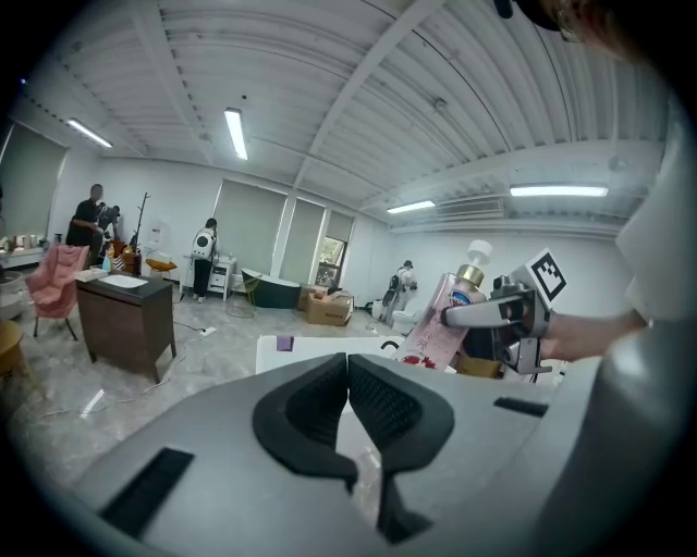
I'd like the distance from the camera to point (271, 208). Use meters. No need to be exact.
3.7 metres.
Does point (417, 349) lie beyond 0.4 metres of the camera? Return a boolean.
False
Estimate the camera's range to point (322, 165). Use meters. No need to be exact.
2.8 metres.
